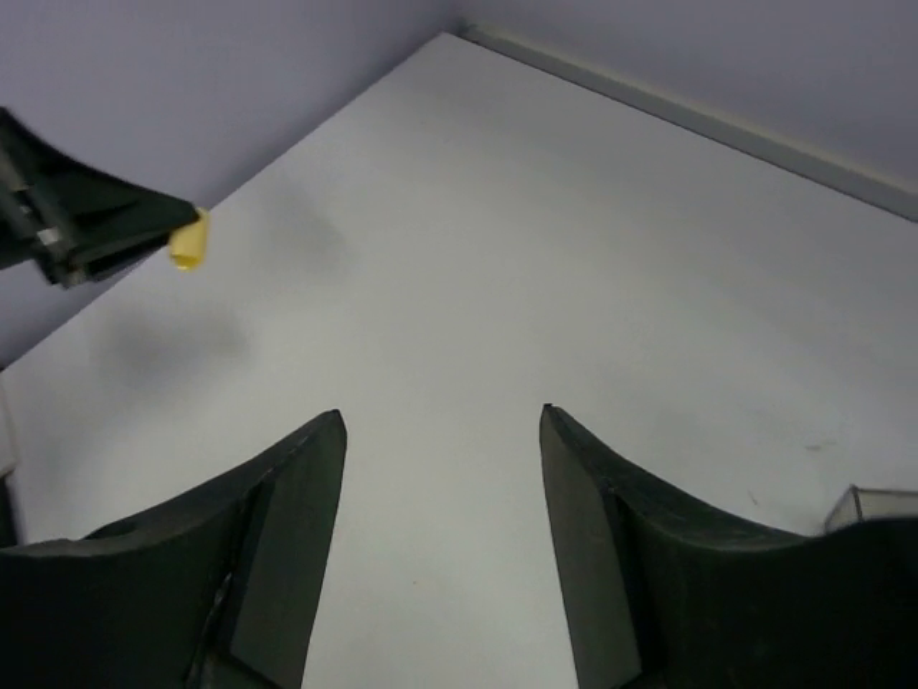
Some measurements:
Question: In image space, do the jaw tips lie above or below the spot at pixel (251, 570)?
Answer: In the camera image, the jaw tips are above the spot at pixel (251, 570).

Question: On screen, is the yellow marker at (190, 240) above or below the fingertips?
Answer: In the photo, the yellow marker at (190, 240) is above the fingertips.

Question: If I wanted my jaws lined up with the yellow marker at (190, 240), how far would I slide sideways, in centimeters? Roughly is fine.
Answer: Just about 18 centimeters to the left.

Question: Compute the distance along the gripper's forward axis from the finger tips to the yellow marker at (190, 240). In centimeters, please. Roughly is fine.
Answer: Estimated 22 centimeters.

